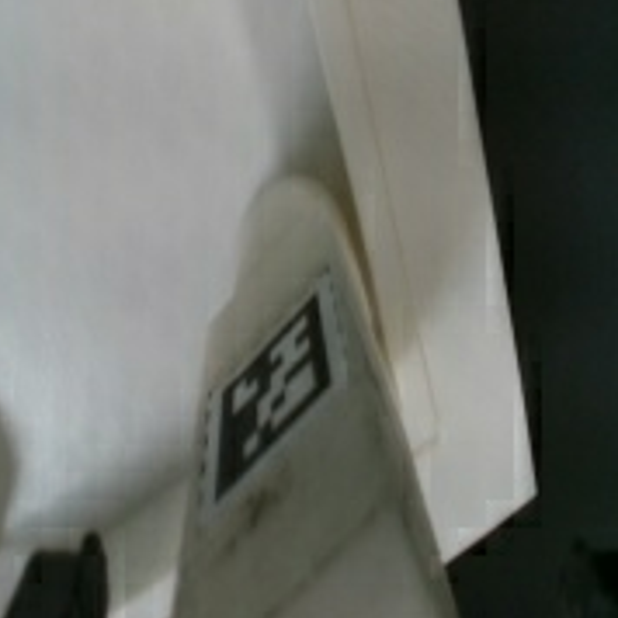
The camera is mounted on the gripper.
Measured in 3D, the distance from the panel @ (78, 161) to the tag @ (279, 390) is 3.1 in.
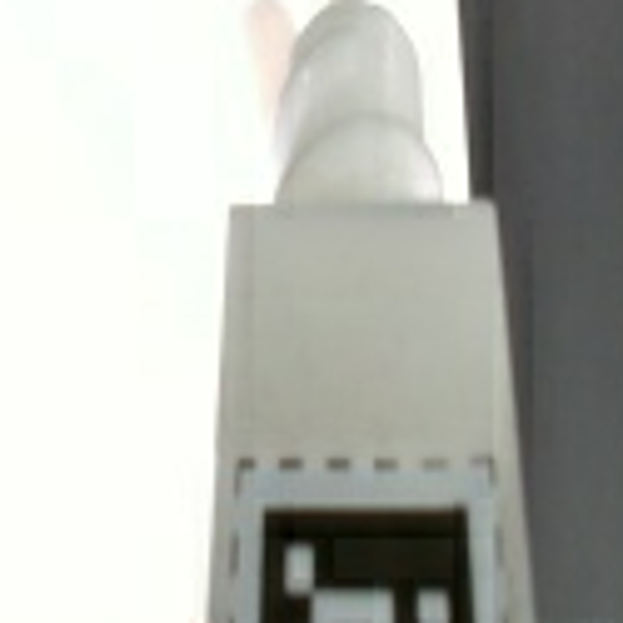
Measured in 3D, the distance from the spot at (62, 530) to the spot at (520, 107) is 5.8 in.
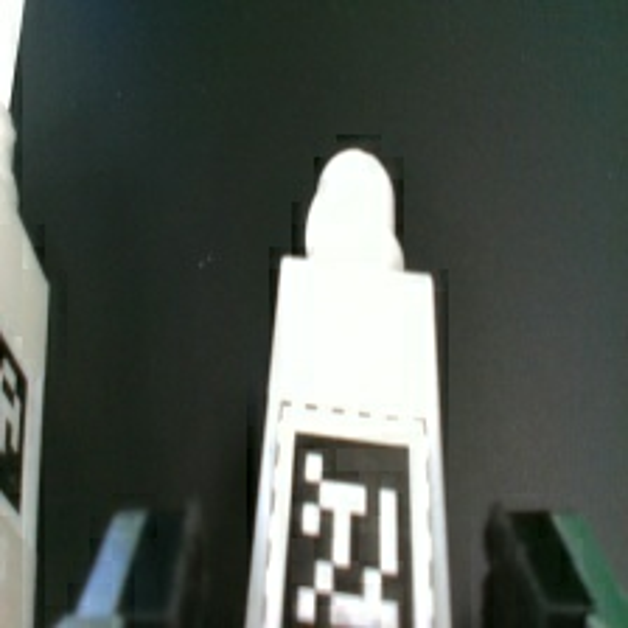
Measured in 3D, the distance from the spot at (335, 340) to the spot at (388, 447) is 0.6 in.
